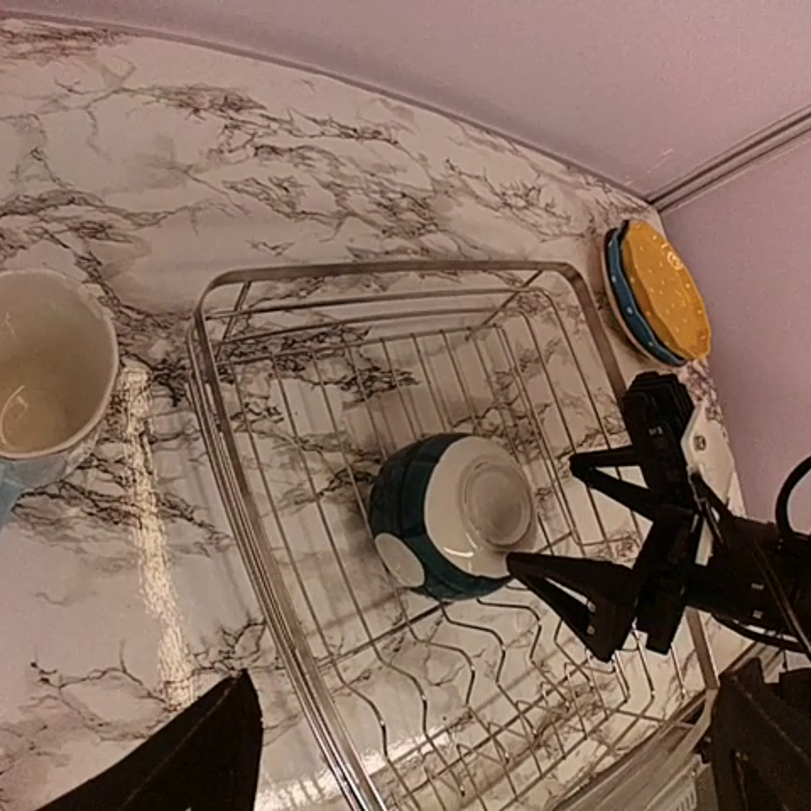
Question: Which direction, right or left, would the light blue mug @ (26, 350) travel in this view if relocated farther from the gripper on the same side?
[A] left
[B] right
Answer: [A] left

Question: To close the sideways distance to the light blue mug, should the arm shift left or right as seen by the wrist camera?
[A] left
[B] right
Answer: [A] left

